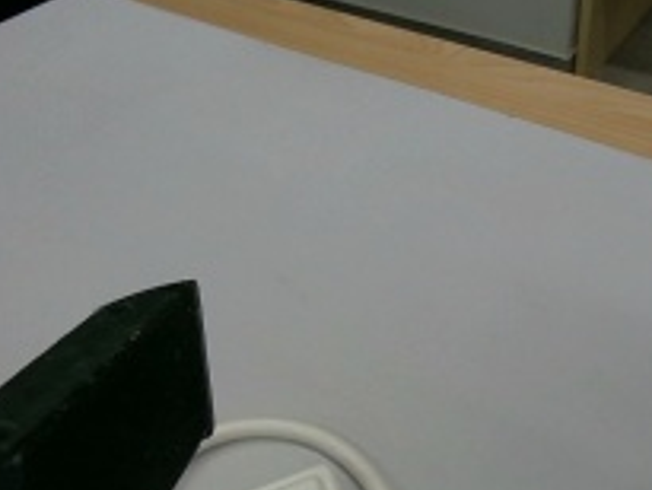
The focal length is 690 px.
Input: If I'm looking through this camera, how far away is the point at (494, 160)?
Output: about 37.4 cm
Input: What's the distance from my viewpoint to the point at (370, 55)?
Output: about 51.7 cm
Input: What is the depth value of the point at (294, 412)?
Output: about 27.6 cm
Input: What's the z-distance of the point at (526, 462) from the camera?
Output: about 24.1 cm
